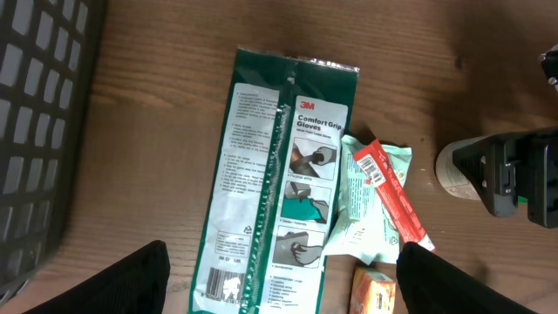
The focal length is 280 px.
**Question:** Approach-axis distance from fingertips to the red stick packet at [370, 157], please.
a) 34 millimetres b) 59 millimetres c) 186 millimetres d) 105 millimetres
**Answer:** c)

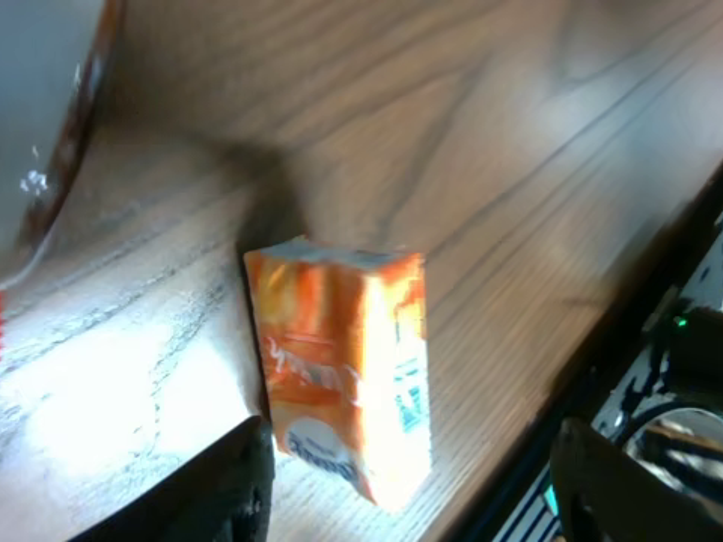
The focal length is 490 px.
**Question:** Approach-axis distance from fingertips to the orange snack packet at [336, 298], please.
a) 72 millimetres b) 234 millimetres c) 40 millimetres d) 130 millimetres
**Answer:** c)

